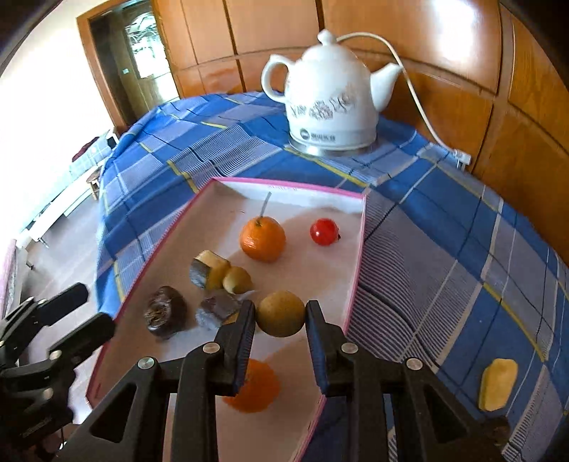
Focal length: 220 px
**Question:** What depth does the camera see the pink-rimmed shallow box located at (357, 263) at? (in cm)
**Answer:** ~16.0 cm

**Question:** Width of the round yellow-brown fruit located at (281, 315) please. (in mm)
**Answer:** ~26 mm

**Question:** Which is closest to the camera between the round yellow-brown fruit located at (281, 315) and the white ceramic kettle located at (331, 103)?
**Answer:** the round yellow-brown fruit

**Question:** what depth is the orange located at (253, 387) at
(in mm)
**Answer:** ~111 mm

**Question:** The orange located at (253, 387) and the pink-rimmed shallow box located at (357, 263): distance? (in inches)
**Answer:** ~4.5 in

